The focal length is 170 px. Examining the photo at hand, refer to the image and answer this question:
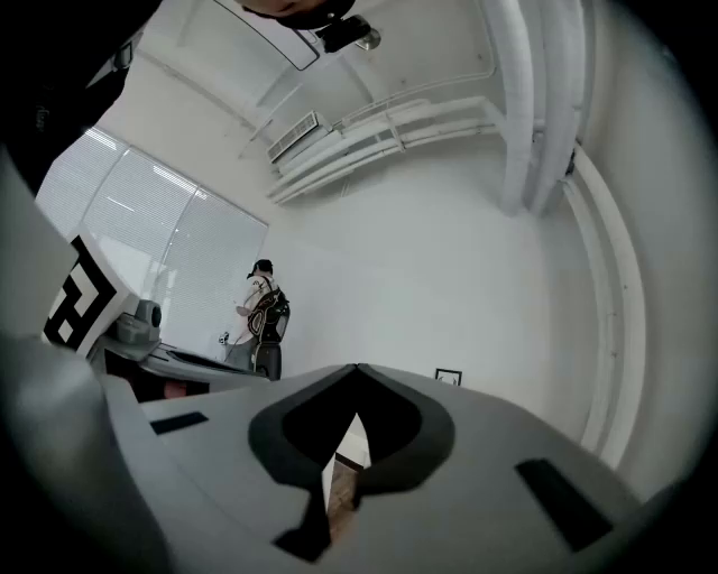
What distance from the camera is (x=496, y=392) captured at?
2.217 feet

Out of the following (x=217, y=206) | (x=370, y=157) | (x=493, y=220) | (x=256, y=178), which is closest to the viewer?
(x=493, y=220)

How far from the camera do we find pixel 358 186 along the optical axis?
1.861 metres

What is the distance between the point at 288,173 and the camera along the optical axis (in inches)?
72.81

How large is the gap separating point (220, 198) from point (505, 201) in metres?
2.899

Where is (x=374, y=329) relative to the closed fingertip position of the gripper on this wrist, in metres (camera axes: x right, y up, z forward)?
(0.117, -0.295, 1.111)

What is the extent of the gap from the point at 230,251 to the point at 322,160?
1.606 meters

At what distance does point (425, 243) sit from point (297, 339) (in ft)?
4.889

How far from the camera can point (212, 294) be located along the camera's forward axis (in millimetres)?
1691

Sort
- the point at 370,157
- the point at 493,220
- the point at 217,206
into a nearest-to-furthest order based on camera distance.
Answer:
the point at 493,220 → the point at 370,157 → the point at 217,206

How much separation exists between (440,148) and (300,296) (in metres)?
2.176

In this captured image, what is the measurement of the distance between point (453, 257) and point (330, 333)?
3.762ft

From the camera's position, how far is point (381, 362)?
3.624 feet

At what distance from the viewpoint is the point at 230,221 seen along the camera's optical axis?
184.4 centimetres

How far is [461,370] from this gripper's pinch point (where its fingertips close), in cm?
104.2

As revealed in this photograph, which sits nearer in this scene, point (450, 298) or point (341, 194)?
point (450, 298)

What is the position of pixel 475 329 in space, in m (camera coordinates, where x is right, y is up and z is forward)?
(0.677, -0.276, 0.858)

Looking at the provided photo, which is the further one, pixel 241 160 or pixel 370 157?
pixel 241 160

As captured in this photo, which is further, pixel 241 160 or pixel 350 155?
pixel 241 160

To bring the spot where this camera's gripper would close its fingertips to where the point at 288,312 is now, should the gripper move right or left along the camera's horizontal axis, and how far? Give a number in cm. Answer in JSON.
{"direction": "left", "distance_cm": 65.4}

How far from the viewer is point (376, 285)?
132.4 cm

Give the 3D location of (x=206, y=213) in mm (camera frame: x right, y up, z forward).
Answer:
(-1855, 835, 1568)

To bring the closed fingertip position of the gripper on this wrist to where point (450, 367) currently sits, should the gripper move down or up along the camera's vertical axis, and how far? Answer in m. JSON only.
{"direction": "down", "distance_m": 0.451}

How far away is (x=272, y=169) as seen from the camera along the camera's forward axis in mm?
2259

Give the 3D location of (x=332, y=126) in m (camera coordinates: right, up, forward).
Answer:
(-0.265, 1.559, 1.327)

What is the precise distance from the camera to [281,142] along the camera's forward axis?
5.036 feet

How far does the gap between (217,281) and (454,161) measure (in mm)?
2908
